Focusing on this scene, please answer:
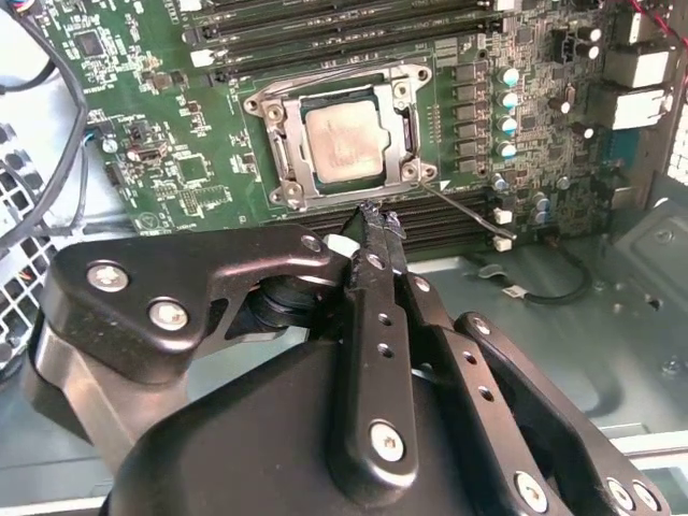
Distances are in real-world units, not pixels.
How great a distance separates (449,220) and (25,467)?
26.4 cm

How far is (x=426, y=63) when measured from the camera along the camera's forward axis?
22.4cm

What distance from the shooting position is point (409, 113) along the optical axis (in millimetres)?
236

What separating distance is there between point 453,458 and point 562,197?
9.39 inches

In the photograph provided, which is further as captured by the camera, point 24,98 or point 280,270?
point 24,98

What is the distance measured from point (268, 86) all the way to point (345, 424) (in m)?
0.21

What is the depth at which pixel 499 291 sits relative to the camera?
258mm

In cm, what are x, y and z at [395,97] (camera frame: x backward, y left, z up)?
(-23.0, -2.9, 8.6)

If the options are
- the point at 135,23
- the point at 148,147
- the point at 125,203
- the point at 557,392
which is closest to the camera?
the point at 557,392

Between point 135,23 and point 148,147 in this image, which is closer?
point 135,23

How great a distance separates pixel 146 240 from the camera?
0.267ft

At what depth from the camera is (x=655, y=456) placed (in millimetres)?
161

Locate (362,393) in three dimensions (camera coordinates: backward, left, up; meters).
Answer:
(-0.069, -0.003, -0.022)

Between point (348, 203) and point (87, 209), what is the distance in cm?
17.6

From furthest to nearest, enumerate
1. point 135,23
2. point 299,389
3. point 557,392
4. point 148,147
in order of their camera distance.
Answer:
point 148,147
point 135,23
point 557,392
point 299,389

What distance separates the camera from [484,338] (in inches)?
4.30

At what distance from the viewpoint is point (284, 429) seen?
64mm

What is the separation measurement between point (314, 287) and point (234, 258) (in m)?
0.03

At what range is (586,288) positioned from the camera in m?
0.23

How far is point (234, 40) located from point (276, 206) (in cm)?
9.6

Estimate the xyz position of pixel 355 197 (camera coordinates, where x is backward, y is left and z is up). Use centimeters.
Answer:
(-26.4, -0.8, 3.6)

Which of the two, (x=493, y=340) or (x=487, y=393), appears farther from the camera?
(x=493, y=340)

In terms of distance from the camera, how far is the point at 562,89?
232mm
